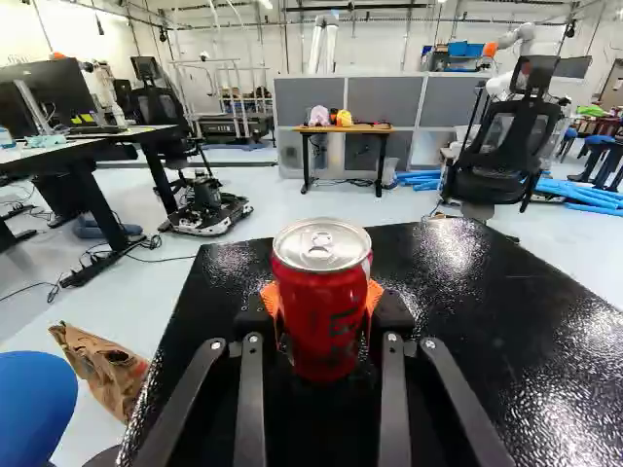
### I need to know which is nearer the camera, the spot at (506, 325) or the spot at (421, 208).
spot at (506, 325)

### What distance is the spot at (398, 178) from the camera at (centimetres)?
287

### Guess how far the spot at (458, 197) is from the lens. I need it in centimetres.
166

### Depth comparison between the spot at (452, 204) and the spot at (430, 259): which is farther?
spot at (452, 204)

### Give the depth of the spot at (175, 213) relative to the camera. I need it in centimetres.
196

